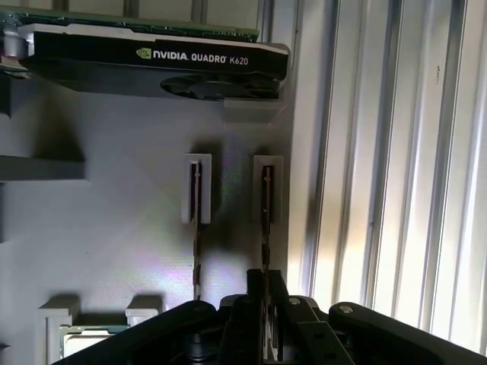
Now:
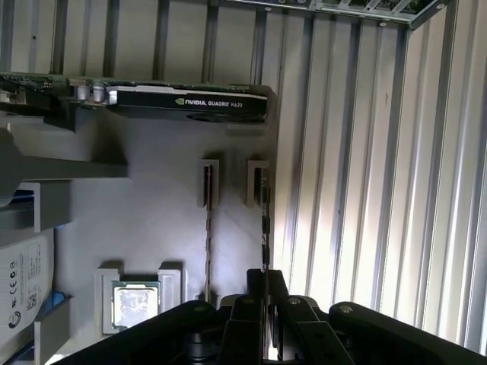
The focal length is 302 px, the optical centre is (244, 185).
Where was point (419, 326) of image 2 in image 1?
out of view
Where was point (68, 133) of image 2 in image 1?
out of view
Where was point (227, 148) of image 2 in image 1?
[224, 140]
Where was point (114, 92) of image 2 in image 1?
[31, 35]
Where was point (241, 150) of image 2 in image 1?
[243, 143]
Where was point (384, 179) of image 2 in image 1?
[434, 181]
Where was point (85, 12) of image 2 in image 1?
out of view
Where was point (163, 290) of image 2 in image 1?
hidden
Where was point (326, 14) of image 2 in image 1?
out of view
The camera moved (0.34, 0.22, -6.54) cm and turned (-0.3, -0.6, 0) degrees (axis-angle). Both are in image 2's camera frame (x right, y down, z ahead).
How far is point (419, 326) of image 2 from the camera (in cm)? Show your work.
Same point in image 1: out of view, so can't triangulate
Estimated depth ~ 26.0 cm
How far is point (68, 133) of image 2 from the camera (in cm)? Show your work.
Same point in image 1: out of view, so can't triangulate
Estimated depth ~ 22.7 cm
